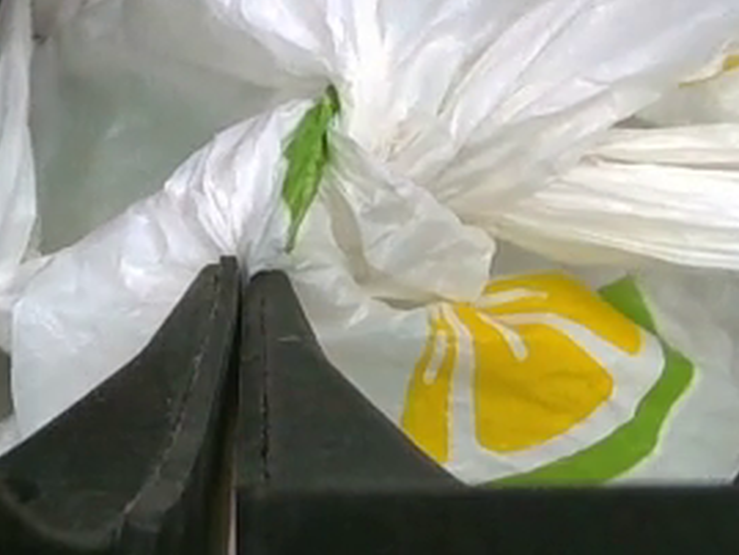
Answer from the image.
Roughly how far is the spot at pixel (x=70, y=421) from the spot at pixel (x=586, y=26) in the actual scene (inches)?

3.9 inches.

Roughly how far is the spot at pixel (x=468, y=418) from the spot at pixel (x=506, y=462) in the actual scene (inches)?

0.4 inches.

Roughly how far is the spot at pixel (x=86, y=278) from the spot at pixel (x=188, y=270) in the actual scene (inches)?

0.7 inches.

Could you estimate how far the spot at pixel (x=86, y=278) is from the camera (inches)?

6.3 inches.

